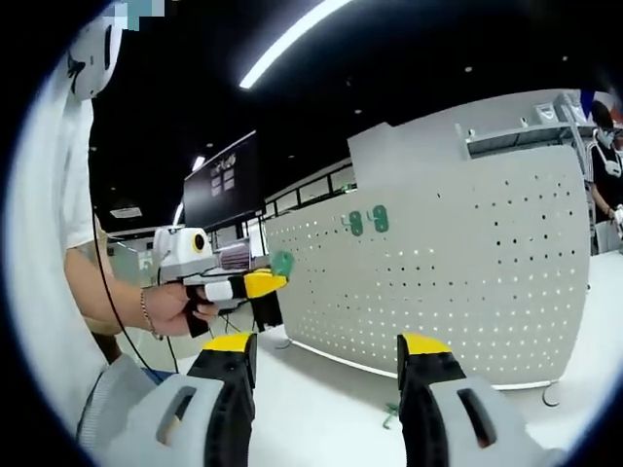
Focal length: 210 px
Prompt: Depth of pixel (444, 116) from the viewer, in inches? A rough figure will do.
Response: 81

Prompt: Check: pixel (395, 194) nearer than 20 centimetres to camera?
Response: No

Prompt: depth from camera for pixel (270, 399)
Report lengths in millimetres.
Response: 310

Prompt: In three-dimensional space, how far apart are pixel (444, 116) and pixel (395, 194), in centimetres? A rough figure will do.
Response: 282

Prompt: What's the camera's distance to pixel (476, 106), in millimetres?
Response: 1701

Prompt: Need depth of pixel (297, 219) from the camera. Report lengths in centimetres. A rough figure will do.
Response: 48

